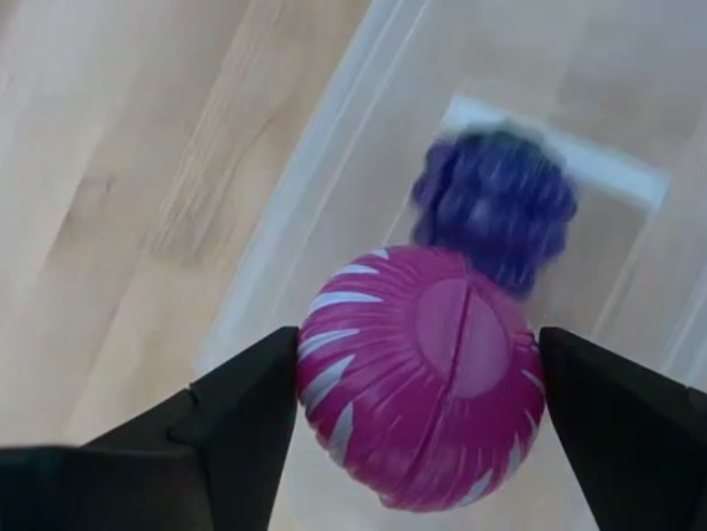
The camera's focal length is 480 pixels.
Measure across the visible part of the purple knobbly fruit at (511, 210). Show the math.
Actual size ≈ 4.8 cm
Opposite edges: (424, 163), (564, 239)
Apparent size = √((564 - 424)² + (239 - 163)²) = 159 px
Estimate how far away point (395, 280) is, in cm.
9.5
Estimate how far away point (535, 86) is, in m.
0.18
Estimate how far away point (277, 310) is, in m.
0.19
